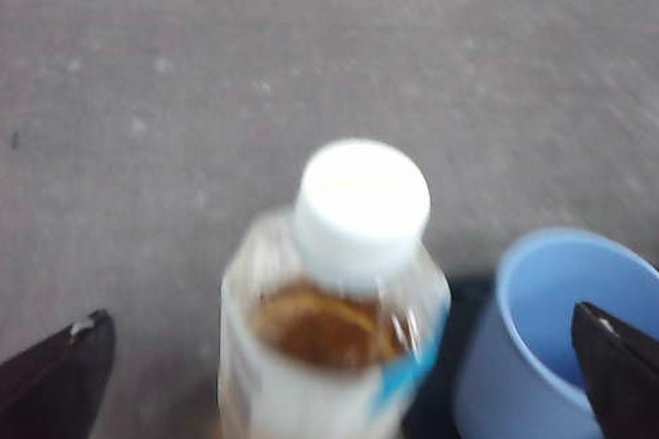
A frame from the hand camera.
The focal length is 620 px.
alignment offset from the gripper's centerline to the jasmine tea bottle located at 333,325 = Left: 0.2 inches, down: 0.6 inches.
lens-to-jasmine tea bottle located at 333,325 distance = 5.9 inches.
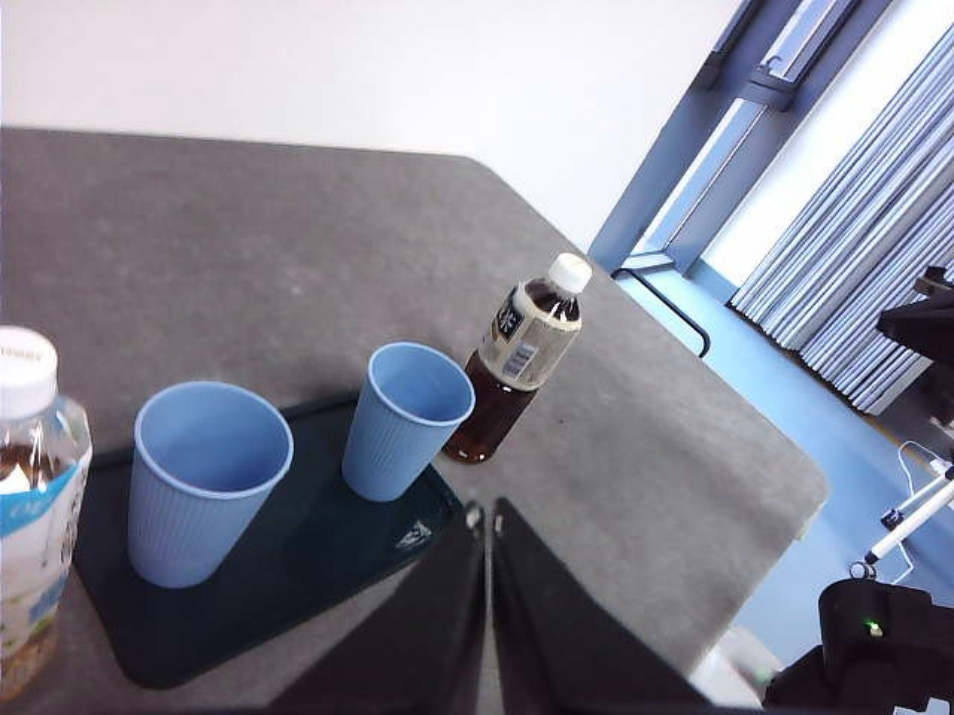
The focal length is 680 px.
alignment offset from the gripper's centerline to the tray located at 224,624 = Left: 6.4 inches, down: 8.9 inches.
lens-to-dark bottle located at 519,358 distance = 21.3 inches.
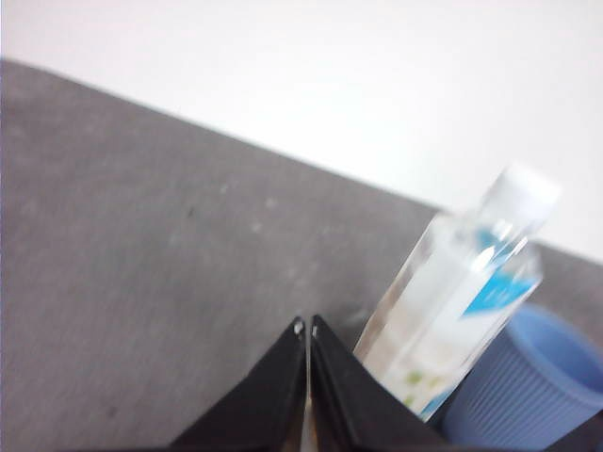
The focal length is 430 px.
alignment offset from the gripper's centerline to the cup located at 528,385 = Right: 5.6 inches, down: 5.0 inches.
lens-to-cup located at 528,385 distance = 11.1 inches.
